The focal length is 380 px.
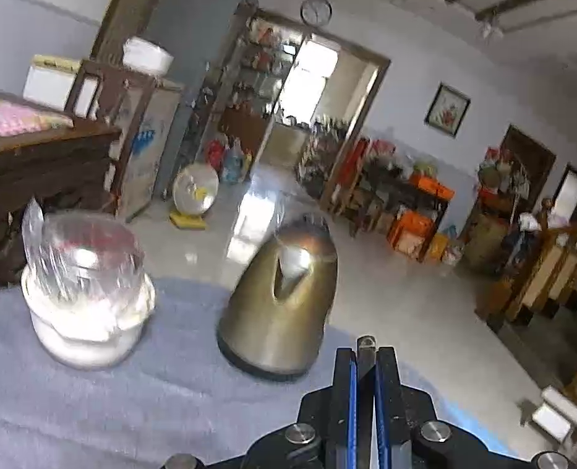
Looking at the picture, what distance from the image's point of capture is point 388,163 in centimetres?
402.1

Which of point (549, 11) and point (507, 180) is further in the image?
point (507, 180)

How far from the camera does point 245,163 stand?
4.359 m

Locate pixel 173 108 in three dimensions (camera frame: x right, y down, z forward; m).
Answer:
(-0.777, -0.821, 2.333)

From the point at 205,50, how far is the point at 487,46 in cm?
332.9

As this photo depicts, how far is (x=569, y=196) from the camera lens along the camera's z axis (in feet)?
14.809

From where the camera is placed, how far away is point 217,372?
494 mm

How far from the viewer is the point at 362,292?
2577 mm

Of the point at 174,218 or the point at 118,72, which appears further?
the point at 174,218

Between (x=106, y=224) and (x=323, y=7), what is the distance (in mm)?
4423

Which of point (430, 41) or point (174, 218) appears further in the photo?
point (430, 41)

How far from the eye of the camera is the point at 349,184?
441.5 cm

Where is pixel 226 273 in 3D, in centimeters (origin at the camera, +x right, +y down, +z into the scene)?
(-35.8, 21.4, 214.0)

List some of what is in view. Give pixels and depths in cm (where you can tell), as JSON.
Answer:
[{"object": "grey-clothed round table", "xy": [20, 455]}, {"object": "brass kettle", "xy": [282, 307], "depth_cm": 48.3}, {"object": "plastic-wrapped jar", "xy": [85, 294], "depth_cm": 36.3}]

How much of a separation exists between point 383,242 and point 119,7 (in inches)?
135.39

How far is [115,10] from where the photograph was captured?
1.963 meters

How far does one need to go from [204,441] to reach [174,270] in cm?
167.0

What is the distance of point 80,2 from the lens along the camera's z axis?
1.581 metres
